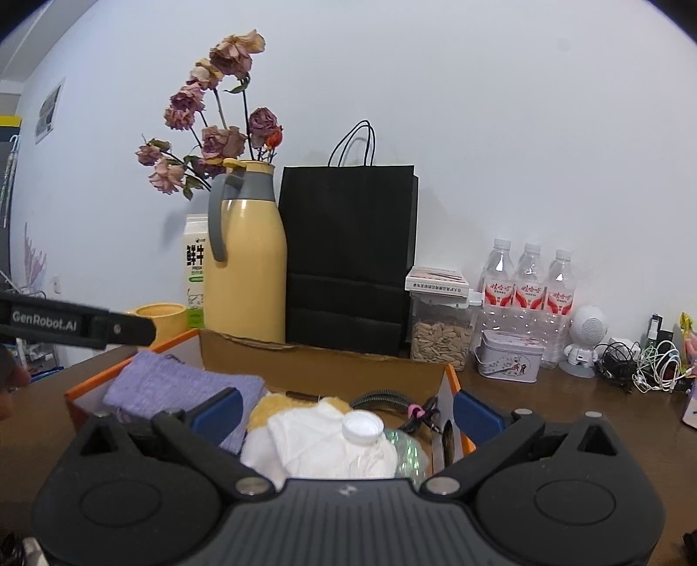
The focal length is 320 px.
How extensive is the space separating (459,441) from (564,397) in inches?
12.48

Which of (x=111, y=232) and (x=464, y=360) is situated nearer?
(x=464, y=360)

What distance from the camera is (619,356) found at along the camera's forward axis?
0.458m

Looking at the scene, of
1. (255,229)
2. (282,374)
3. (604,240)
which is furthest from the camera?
(604,240)

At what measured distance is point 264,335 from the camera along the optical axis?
1.617 ft

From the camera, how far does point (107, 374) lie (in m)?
0.245

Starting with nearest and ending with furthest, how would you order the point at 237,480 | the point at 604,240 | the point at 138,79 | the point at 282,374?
1. the point at 237,480
2. the point at 282,374
3. the point at 604,240
4. the point at 138,79

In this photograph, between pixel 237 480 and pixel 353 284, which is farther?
pixel 353 284

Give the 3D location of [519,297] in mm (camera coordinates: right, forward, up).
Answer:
(307, 526, 31)

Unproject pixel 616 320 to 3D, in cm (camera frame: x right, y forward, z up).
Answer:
(56.6, 51.3, -1.3)

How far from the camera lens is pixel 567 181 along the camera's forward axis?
0.490 metres

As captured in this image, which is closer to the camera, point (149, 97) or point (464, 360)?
point (464, 360)

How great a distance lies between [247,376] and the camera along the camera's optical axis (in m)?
0.310

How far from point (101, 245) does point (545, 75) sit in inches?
55.78

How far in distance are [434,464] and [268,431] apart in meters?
0.156

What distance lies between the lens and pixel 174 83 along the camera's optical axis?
0.686m

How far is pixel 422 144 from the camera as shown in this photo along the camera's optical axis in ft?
1.844

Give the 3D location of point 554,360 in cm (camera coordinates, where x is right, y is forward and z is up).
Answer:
(39.4, 52.8, -8.9)

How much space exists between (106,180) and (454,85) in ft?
3.709

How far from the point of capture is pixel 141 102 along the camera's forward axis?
732mm

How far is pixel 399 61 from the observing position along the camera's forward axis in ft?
1.720

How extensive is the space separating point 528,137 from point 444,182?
0.204m

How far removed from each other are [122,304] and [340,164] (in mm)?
871
